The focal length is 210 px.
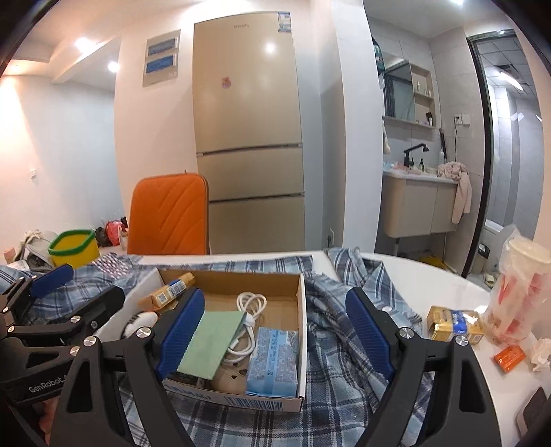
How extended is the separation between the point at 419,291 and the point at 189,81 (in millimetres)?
1750

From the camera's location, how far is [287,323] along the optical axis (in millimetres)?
256

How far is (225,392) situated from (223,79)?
3.673 feet

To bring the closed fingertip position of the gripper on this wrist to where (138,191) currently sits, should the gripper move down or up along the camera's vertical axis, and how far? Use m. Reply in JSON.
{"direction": "up", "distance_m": 0.162}

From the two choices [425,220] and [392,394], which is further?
[425,220]

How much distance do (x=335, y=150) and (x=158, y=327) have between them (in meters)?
1.320

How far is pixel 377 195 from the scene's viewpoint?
44.60 inches

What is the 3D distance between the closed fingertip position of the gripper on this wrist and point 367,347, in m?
0.067

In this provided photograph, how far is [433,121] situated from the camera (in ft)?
4.271

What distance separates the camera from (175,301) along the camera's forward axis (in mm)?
268

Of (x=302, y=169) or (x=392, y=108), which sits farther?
(x=392, y=108)

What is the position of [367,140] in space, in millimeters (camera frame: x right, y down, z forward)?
(512, -507, 1017)

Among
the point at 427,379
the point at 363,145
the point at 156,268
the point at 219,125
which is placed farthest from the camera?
the point at 363,145

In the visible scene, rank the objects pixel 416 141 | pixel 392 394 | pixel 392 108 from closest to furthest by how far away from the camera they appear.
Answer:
pixel 392 394, pixel 392 108, pixel 416 141

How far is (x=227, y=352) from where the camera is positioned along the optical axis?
19.1 cm

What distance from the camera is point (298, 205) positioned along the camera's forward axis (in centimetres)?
105.9

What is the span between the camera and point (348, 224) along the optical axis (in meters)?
1.192

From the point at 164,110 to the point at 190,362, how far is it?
168.7 centimetres

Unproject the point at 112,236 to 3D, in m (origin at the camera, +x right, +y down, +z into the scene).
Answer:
(-2.171, 0.063, 2.215)

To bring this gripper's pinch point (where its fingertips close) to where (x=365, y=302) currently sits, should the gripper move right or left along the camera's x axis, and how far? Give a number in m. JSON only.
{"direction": "right", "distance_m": 0.043}

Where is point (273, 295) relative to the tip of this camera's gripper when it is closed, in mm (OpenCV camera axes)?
(-3, 58, 175)

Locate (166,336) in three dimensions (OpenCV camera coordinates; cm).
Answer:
(-4.4, 4.2, 6.9)

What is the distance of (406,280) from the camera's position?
0.318 metres

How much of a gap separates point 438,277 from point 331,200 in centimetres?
113.8

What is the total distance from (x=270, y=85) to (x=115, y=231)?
259.7 centimetres

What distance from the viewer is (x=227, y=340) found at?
0.186 metres

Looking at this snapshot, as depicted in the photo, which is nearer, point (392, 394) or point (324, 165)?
point (392, 394)
